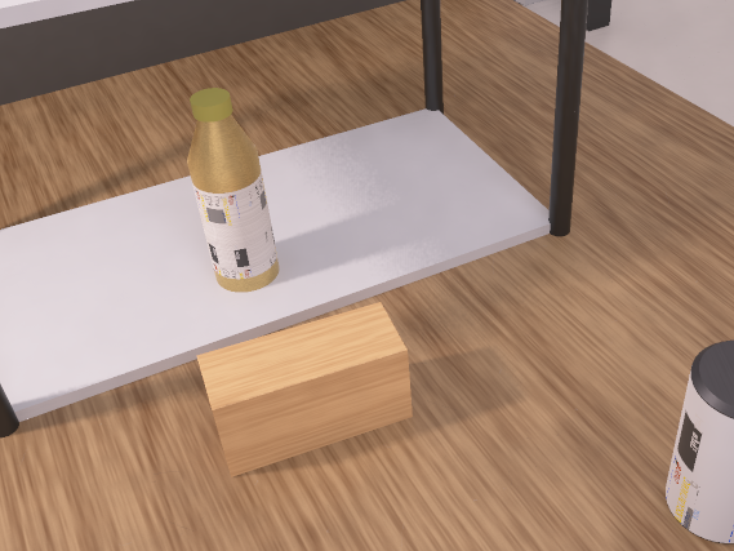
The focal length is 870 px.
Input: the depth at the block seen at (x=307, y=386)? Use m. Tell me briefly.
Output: The camera is 0.59 m from the block seen at (x=307, y=386).
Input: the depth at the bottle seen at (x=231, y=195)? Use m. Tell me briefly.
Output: The camera is 0.70 m from the bottle seen at (x=231, y=195).
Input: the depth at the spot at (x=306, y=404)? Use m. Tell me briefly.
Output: The camera is 0.60 m from the spot at (x=306, y=404).
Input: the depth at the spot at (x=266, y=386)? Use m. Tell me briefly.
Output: The camera is 0.59 m from the spot at (x=266, y=386).
